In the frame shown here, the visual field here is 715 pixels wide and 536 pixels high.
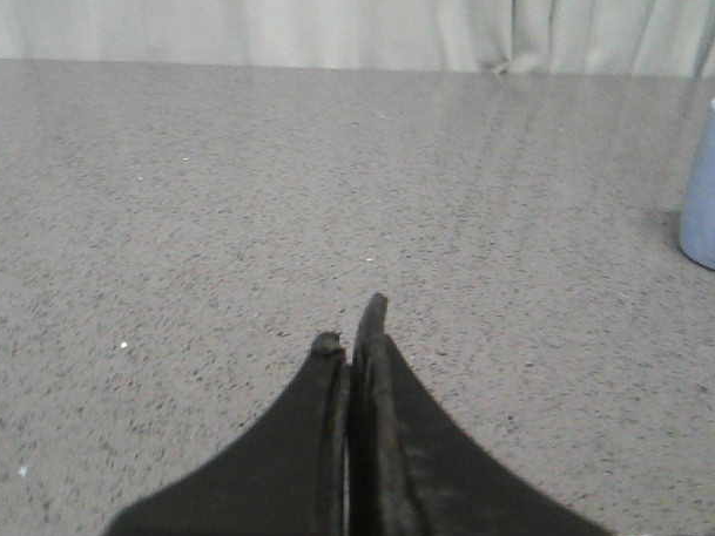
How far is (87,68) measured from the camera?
685 millimetres

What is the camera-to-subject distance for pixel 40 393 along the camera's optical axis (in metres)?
0.283

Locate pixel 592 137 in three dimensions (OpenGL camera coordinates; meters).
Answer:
(0.244, 0.135, -0.594)

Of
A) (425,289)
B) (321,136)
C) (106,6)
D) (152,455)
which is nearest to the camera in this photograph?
(152,455)

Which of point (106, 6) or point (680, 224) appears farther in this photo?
point (106, 6)

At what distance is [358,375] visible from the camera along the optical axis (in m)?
0.114

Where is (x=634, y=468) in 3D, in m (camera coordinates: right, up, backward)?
(0.125, -0.090, -0.265)

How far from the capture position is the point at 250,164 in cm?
50.1

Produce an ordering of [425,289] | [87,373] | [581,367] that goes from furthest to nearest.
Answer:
1. [425,289]
2. [581,367]
3. [87,373]

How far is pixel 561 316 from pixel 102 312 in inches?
10.62

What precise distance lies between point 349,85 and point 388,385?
64.4cm

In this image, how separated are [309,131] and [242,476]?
0.528m

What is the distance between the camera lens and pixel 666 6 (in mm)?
741

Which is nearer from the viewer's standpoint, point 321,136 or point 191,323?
point 191,323

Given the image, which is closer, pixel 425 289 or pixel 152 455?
pixel 152 455

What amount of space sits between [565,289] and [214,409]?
0.758 feet

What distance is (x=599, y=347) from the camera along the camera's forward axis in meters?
0.330

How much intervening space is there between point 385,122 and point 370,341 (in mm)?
514

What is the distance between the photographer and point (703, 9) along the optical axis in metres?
0.753

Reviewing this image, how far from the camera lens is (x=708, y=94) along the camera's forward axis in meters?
0.732

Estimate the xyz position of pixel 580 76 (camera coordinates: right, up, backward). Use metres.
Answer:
(0.299, 0.256, -0.765)

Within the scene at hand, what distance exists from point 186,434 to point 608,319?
0.817ft

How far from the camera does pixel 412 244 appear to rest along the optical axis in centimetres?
40.9
